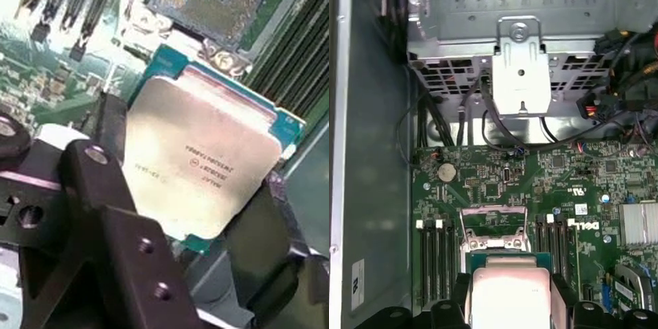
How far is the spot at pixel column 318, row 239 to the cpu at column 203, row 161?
The distance is about 13.4 cm.
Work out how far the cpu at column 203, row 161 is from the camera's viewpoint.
Around 14.6 cm.
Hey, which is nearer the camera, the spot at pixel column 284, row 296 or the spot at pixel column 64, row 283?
Going with the spot at pixel column 64, row 283.
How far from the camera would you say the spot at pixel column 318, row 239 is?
It's about 25.7 cm away.
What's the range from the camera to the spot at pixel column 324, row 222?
Estimated at 25.9 cm.
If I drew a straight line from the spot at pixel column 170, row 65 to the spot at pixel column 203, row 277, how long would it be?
approx 23.9 cm
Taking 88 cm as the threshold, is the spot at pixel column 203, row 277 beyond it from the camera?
no
